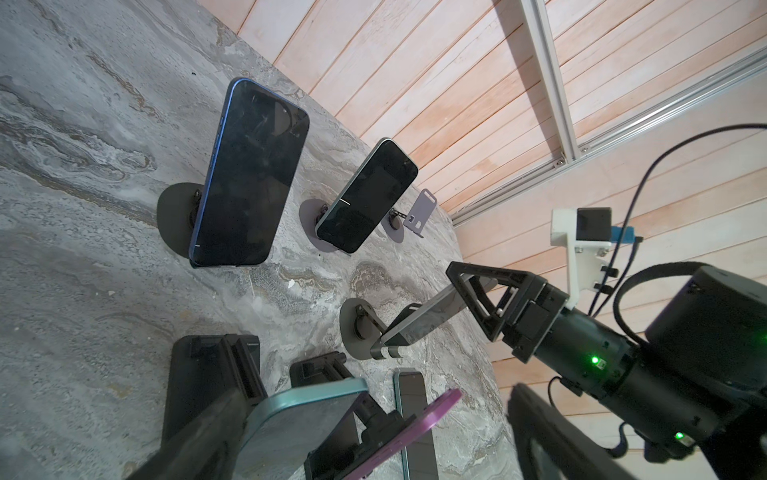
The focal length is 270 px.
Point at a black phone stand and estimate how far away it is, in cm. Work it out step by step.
Position in the image: (179, 197)
Endpoints: (169, 246), (183, 182)
Span in the image = sqrt((183 - 169)^2 + (246 - 182)^2) = 66 px
True span ≈ 6.4 cm
Depth = focal length * true span / span in the image = 270 * 6.4 / 66 = 26.2 cm
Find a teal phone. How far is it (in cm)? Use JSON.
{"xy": [291, 422], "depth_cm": 13.3}
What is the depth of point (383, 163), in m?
0.32
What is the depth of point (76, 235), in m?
0.20
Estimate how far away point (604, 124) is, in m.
0.68
